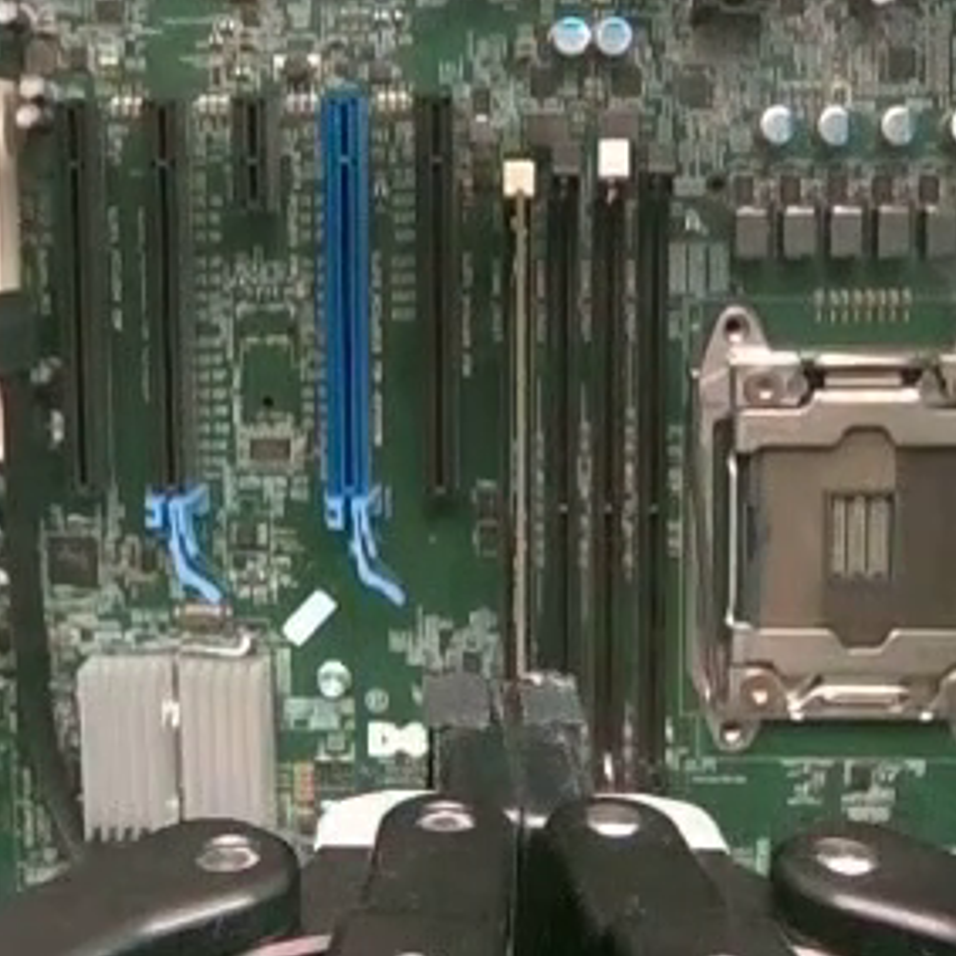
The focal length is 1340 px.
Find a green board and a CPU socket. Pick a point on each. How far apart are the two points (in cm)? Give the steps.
Green board: at (883, 1), depth ≈ 28.6 cm
CPU socket: at (863, 474), depth ≈ 30.2 cm
Offset across the image ≈ 10.4 cm
Depth offset = 30.2 - 28.6 = 1.6 cm
Straight-line distance = √(offset across the image² + depth offset²) = √(10.4² + 1.6²) = 10.5 cm
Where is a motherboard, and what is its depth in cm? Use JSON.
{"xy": [727, 322], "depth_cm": 30.4}
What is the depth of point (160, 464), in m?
0.31
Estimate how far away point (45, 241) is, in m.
0.31
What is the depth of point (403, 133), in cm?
30.5
